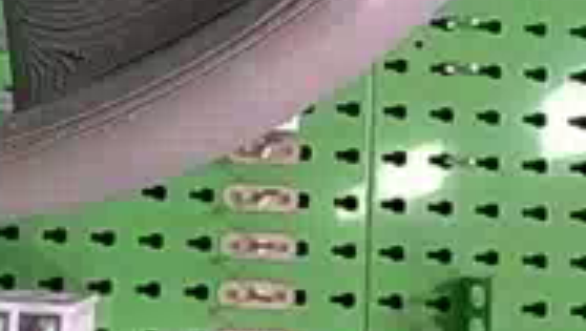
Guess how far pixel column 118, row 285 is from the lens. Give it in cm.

66.1 centimetres

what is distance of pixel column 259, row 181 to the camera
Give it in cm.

69.4 centimetres

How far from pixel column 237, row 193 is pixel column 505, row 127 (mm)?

287 millimetres

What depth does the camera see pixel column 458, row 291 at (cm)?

71.0 centimetres

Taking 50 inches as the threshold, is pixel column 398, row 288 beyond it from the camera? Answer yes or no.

no

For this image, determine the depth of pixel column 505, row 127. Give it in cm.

74.3 centimetres

